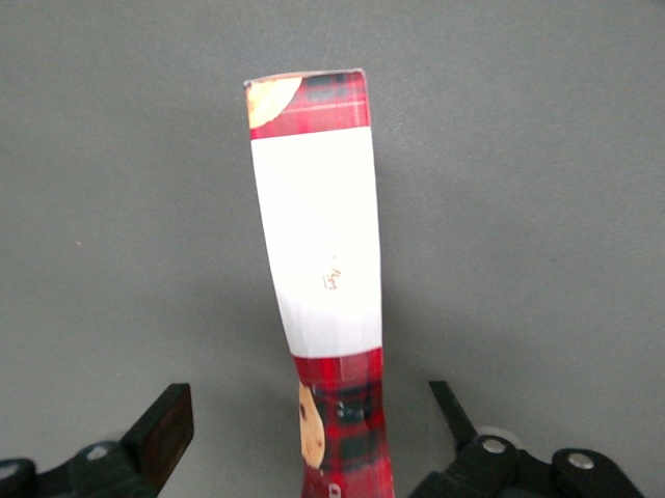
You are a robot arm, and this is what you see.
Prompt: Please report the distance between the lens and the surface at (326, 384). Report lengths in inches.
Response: 5.7 in

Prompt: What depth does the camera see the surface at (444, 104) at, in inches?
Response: 8.2 in

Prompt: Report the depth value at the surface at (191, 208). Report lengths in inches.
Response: 8.8 in

